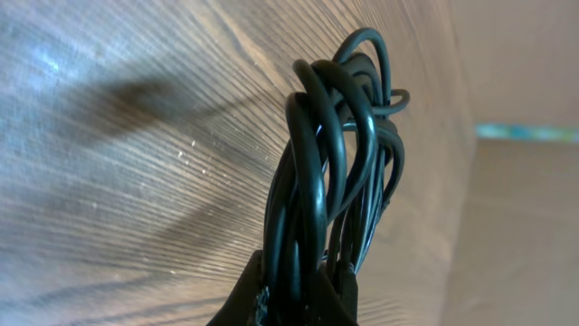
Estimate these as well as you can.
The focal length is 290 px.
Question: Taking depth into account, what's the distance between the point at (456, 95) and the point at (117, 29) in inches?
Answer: about 28 inches

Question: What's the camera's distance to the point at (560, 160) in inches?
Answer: about 32 inches

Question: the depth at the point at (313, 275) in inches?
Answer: about 3 inches

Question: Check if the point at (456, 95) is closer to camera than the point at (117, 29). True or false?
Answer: false

